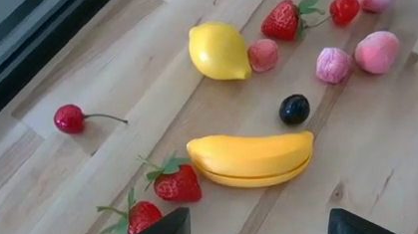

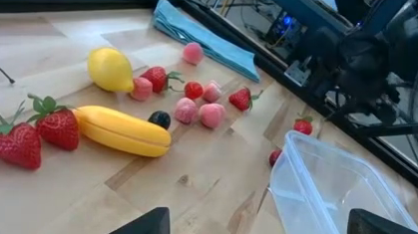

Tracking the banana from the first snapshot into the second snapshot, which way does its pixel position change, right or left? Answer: left
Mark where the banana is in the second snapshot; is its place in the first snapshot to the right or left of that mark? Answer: right
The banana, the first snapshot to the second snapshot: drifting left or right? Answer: left
